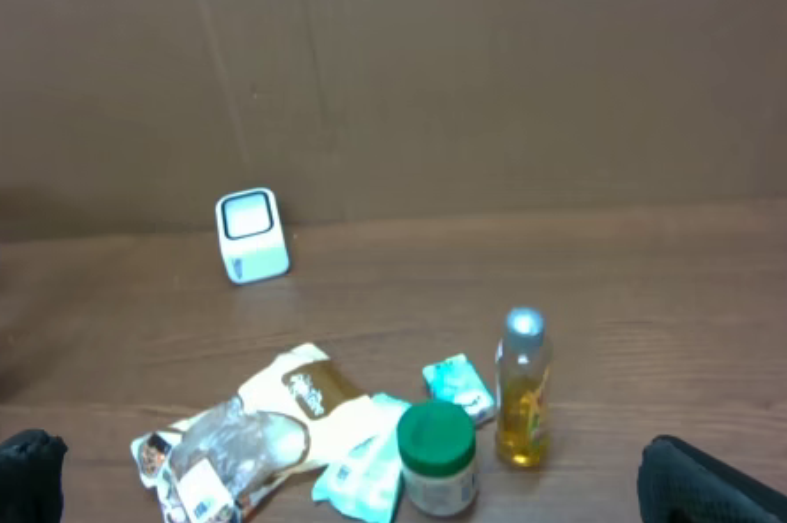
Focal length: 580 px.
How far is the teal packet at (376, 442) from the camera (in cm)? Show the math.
Physical size: about 12.0 cm
Edge pixels: (348, 514), (394, 397)
Size in pixels = sqrt((394 - 348)^2 + (514 - 397)^2) = 126 px
Distance from the camera = focal length * physical size / size in pixels = 580 * 12.0 / 126 = 55.2 cm
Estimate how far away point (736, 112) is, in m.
0.75
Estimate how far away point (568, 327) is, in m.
0.67
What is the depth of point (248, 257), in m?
0.81
